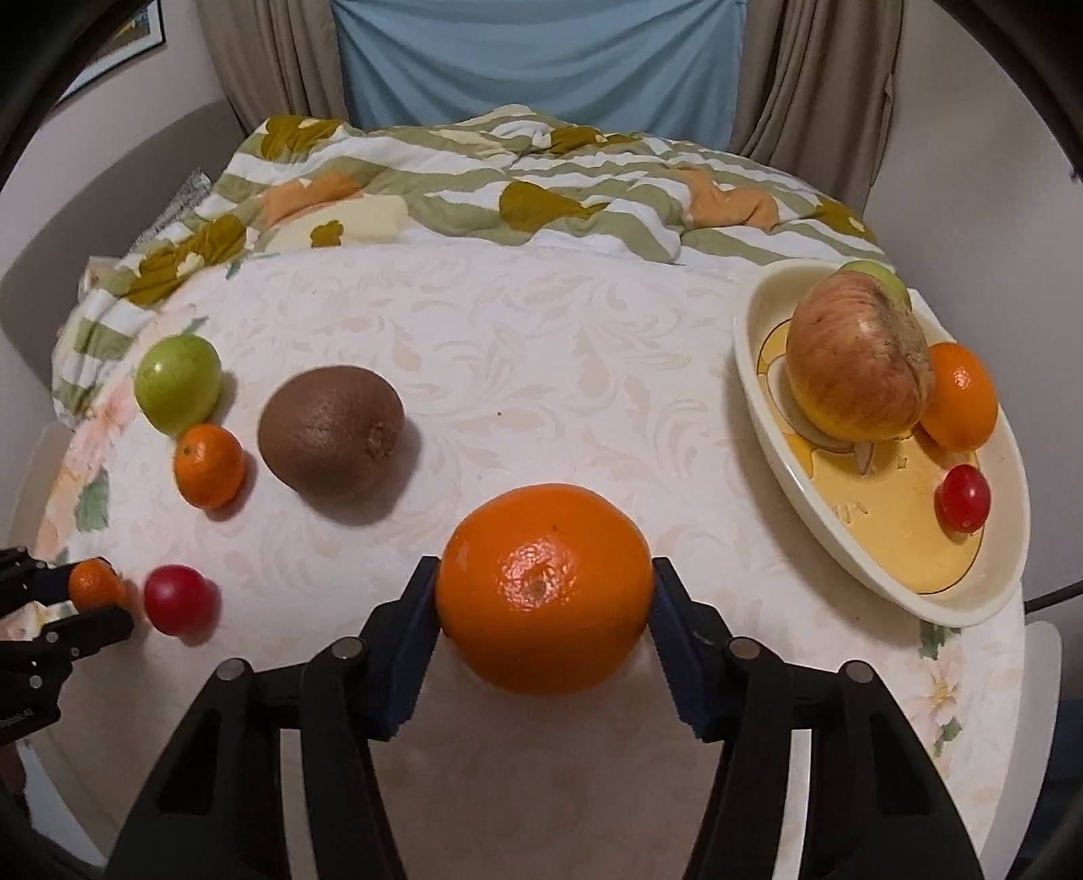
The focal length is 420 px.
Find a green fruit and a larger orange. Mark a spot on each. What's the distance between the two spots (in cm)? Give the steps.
Green fruit: at (874, 267), depth: about 14.7 cm
Larger orange: at (547, 579), depth: about 9.4 cm
Difference across the image: about 21.5 cm
Depth difference = 14.7 - 9.4 = 5.3 cm
Distance = sqrt(difference across the image^2 + depth difference^2) = sqrt(21.5^2 + 5.3^2) = 22.1 cm
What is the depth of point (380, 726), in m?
0.062
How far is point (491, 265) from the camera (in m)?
0.222
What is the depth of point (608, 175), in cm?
66.7
